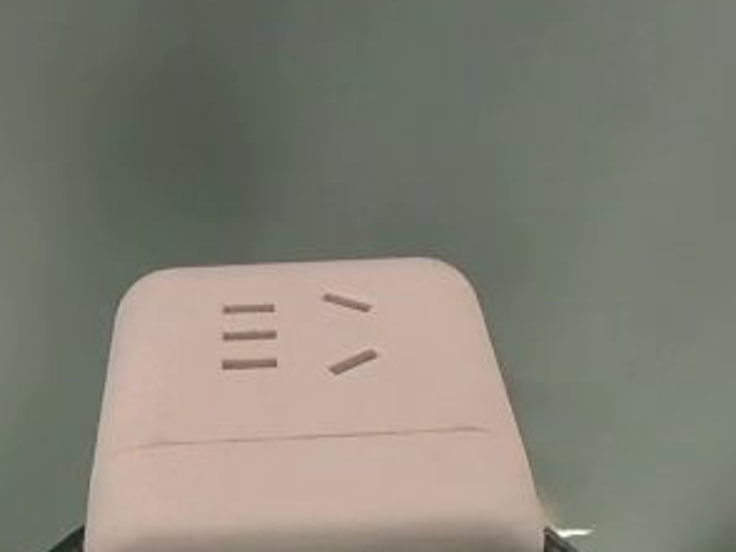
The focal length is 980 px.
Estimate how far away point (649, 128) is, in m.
0.244
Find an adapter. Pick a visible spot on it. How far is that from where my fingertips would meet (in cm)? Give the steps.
Where the fingertips would meet: at (315, 549), depth ≈ 14.9 cm
Adapter: at (315, 528), depth ≈ 11.3 cm
Forward = object depth - fingertip depth = 11.3 - 14.9 = -3.6 cm
Right of the fingertips ≈ 0.0 cm
Down from the fingertips ≈ -0.7 cm
Distance = √(forward² + right² + down²) = √((-3.6)² + 0.0² + (-0.7)²) = 3.7 cm
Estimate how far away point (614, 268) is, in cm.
25.6
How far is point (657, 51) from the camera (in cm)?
23.7
